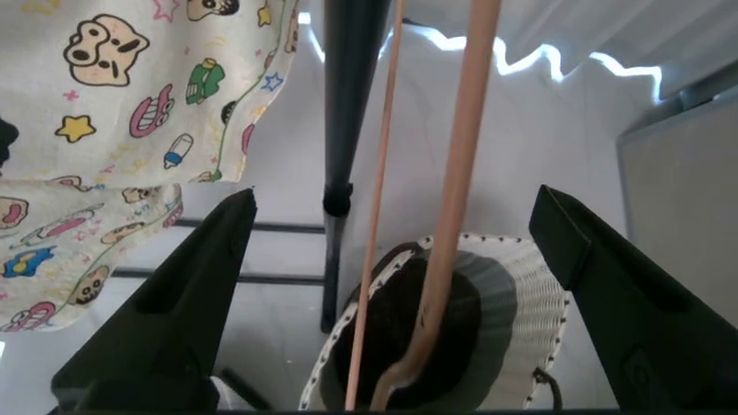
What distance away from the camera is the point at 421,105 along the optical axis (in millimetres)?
1146

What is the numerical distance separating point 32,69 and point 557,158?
125.2 cm

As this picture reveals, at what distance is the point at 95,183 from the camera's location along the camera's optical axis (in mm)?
311

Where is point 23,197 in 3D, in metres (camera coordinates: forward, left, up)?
(0.279, 0.259, 0.009)

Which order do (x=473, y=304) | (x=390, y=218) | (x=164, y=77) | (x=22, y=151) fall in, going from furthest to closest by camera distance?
(x=390, y=218) > (x=473, y=304) > (x=164, y=77) > (x=22, y=151)

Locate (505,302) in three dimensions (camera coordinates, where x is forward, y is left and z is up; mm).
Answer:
(818, -305, -206)

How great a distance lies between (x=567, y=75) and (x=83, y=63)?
1.343m

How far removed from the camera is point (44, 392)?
903 mm

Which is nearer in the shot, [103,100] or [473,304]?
[103,100]

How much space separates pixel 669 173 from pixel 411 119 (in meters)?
0.754

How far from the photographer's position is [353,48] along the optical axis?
12.0cm

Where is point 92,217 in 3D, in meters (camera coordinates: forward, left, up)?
(0.357, 0.265, -0.008)

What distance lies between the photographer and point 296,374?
991mm

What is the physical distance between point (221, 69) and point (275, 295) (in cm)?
77.2

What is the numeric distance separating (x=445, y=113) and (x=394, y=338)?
26.84 inches

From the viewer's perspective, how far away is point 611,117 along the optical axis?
122.7cm

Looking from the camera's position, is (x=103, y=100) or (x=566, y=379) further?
(x=566, y=379)

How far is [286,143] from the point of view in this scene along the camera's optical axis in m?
1.080

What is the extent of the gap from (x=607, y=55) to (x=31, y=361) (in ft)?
6.216

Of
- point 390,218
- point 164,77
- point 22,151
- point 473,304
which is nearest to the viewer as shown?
point 22,151

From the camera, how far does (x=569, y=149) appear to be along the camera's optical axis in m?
1.189

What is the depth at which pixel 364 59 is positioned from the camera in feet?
0.419

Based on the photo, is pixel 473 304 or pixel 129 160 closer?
pixel 129 160
